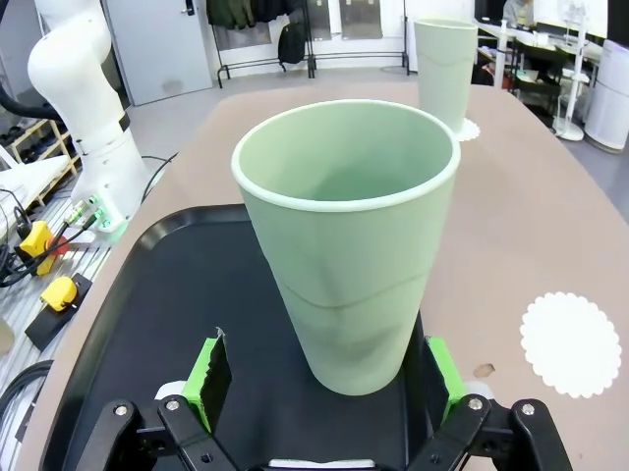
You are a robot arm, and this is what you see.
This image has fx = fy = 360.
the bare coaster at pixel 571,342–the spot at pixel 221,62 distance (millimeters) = 4186
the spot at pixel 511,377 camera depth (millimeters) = 210
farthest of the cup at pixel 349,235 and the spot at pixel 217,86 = spot at pixel 217,86
